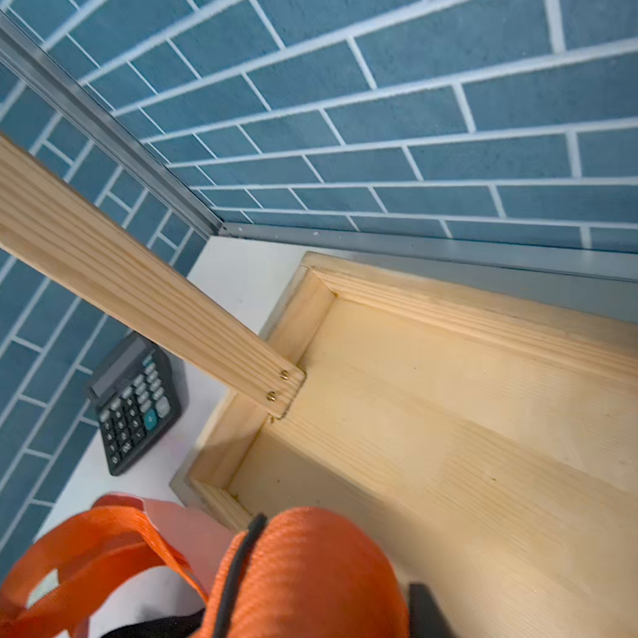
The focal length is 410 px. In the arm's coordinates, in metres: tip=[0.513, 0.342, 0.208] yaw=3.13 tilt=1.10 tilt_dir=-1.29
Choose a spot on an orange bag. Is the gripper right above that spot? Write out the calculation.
Orange bag: at (319, 612)
Going straight down, the gripper lands at: (516, 629)
Offset right in the image ≈ 0.010 m (as if seen from straight overhead; perspective puts the point's pixel left of the landing spot)
Offset up in the image ≈ -0.004 m
Image right, in the arm's axes = (cos(yaw), sin(yaw)) = (cos(3.13), sin(3.13)) = (-1.000, 0.012)
Image up, in the arm's axes = (-sin(yaw), cos(yaw)) = (-0.012, -1.000)
Move = offset right × image right + offset up × image up = 0.010 × (-1.000, 0.012) + (-0.004) × (-0.012, -1.000) = (-0.010, 0.004) m
Goal = tip + move = (0.513, 0.342) + (-0.010, 0.004) = (0.503, 0.346) m
Distance to move = √((-0.010)² + 0.004²) = 0.011 m
Lined up (within 0.02 m)? 0.011 < 0.02, so yes
